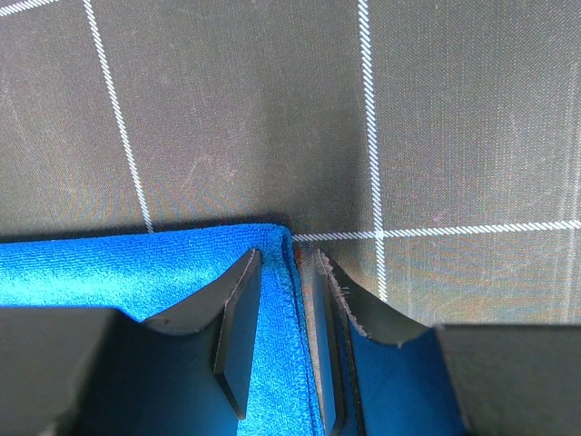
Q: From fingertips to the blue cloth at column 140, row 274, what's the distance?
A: 7.3 cm away.
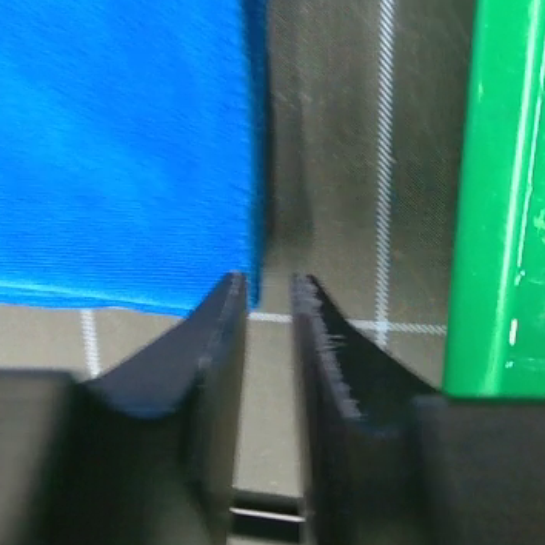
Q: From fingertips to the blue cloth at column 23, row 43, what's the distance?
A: 10.9 cm away.
